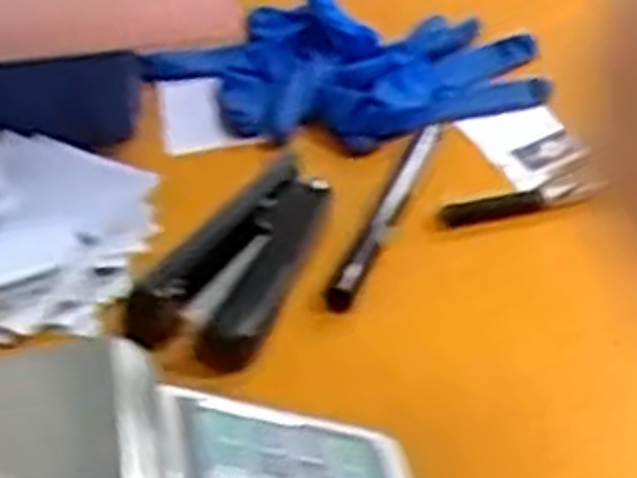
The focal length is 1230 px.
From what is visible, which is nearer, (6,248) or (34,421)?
(34,421)

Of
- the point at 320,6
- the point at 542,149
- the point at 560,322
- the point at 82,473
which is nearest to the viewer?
the point at 82,473

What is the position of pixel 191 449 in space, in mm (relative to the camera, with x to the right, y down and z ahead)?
(-42, 70, 424)

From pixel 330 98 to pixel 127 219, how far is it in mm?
140

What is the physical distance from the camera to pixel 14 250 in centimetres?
61.0

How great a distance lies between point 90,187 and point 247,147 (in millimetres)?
97

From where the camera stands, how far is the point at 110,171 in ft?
2.17

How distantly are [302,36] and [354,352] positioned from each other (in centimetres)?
24.9

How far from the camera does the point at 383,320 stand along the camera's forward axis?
0.59m

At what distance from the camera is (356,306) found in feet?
1.95

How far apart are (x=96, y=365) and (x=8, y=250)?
205mm

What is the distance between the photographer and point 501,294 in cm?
60.0

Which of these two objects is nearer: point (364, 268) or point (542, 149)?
point (364, 268)

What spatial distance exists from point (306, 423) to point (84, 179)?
0.781 ft

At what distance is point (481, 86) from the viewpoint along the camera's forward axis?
2.359ft

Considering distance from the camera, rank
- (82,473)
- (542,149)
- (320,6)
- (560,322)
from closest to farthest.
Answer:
(82,473)
(560,322)
(542,149)
(320,6)

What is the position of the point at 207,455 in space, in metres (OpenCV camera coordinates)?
(-0.037, 0.073, 0.427)

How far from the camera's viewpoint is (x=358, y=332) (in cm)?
58.3

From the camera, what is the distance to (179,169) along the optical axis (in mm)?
690

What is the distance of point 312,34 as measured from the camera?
0.75 m

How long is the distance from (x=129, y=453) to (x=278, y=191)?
0.25 metres

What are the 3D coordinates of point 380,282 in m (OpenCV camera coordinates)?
(0.030, 0.021, 0.602)

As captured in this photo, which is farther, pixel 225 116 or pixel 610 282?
pixel 225 116
